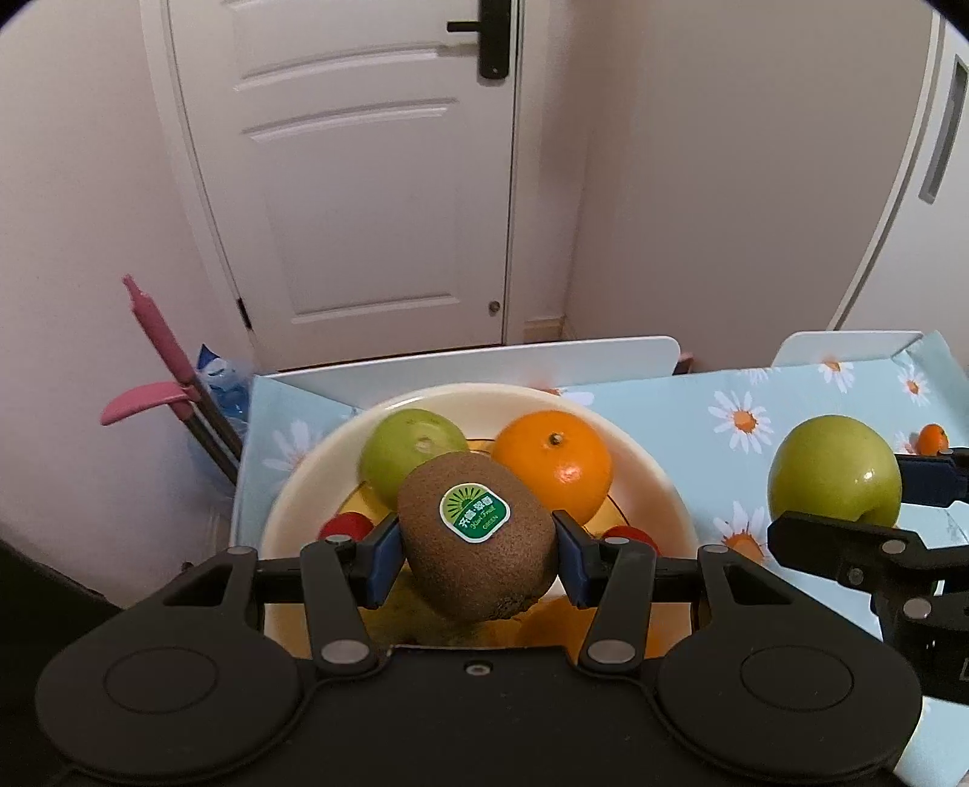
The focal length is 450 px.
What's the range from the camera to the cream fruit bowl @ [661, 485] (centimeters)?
21 centimeters
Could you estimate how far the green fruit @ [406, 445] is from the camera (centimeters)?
20 centimeters
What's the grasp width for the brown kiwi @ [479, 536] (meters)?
0.05 meters
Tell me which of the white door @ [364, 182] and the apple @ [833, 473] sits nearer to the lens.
The apple
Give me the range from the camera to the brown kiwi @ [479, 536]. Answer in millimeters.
127 millimeters
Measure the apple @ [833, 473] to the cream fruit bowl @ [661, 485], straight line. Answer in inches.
4 inches
